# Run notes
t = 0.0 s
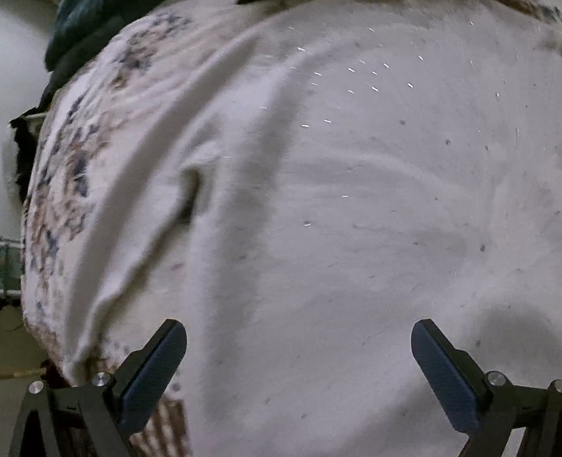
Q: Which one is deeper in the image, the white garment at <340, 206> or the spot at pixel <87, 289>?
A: the spot at pixel <87, 289>
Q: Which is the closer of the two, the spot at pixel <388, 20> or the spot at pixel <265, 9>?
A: the spot at pixel <388, 20>
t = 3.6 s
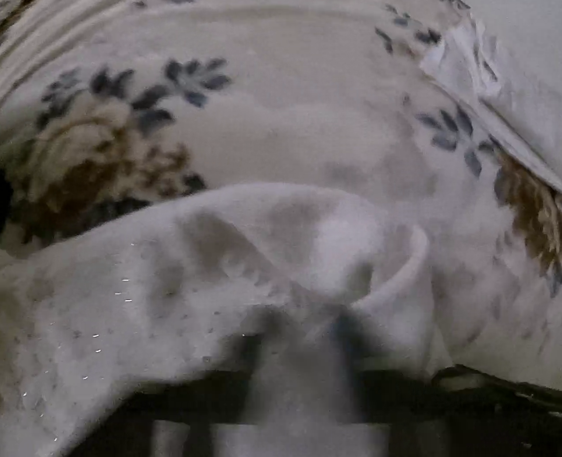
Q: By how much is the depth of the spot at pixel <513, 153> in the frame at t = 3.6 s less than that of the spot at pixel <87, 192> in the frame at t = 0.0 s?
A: 128 mm
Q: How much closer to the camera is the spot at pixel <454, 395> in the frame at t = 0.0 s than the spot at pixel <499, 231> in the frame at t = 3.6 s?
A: 114 mm
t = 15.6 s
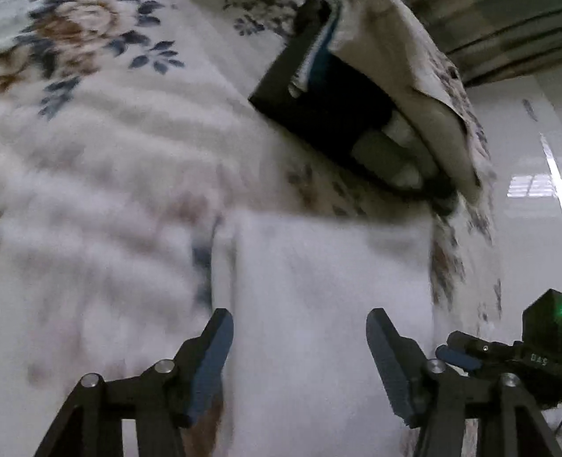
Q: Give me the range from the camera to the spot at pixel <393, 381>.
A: approximately 76 mm
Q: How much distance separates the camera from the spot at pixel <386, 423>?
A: approximately 187 mm
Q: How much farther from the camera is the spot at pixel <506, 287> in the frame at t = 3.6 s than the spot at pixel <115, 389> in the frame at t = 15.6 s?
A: 103 mm
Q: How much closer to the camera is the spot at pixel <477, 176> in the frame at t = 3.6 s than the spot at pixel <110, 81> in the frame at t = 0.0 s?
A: 195 mm
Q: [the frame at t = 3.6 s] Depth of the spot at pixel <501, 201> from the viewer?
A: approximately 186 mm
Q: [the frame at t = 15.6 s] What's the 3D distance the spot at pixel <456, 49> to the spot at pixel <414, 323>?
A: approximately 1283 mm
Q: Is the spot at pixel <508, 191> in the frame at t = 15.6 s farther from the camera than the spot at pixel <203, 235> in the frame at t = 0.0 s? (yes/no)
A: yes
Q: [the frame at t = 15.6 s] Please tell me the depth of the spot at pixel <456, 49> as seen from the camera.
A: approximately 837 mm
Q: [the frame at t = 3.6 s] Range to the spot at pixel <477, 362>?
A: approximately 144 mm
